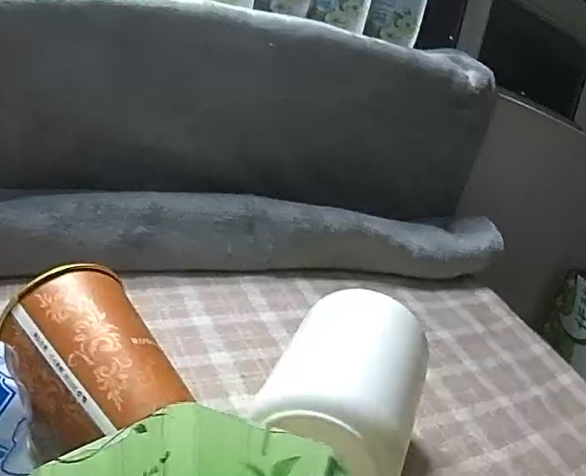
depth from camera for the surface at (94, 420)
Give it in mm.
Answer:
Approximately 181 mm.
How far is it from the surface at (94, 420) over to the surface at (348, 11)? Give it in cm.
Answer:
Approximately 49.4 cm.
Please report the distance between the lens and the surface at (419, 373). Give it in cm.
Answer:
Approximately 24.1 cm.
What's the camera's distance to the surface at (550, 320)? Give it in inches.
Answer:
Approximately 28.8 in.
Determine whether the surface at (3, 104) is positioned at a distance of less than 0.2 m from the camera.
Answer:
Nope.
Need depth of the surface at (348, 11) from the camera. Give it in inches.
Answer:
Approximately 21.1 in.
